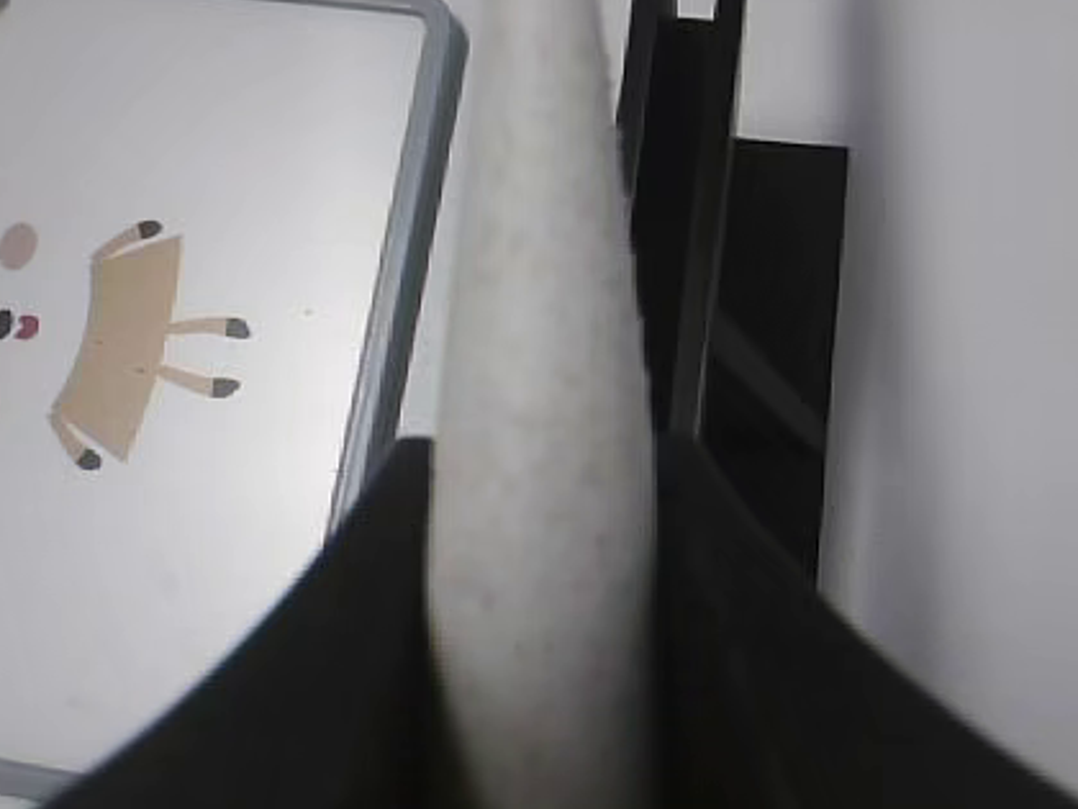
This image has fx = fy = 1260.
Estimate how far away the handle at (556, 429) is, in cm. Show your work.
Physical size ≈ 1.6 cm
Edges: (436, 428), (649, 431)
Apparent size = √((649 − 436)² + (431 − 428)²) = 213 px
Depth = focal length × physical size / apparent size = 1260 × 1.6 / 213 = 9.5 cm
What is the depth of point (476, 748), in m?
0.082
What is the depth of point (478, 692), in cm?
8.3
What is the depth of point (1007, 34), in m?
0.336
